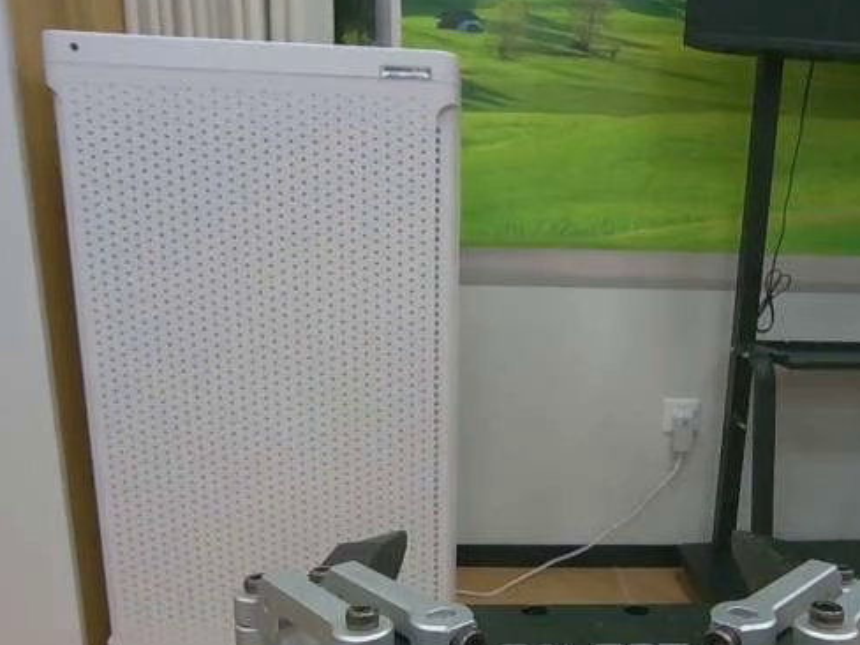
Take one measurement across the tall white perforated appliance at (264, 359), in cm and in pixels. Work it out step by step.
Actual span ≈ 55.1 cm
Edges: (83, 359), (453, 359)
Span in the image = 453 - 83 = 370 px
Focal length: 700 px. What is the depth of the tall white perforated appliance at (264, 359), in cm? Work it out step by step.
Distance = focal length · actual span / span in the image = 700 · 55.1 / 370 = 104.2 cm
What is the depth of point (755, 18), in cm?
121.8
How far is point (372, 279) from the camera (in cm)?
102.3
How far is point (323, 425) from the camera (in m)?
1.069
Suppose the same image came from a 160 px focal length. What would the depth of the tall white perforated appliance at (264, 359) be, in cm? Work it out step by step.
Distance = focal length · actual span / span in the image = 160 · 55.1 / 370 = 23.8 cm
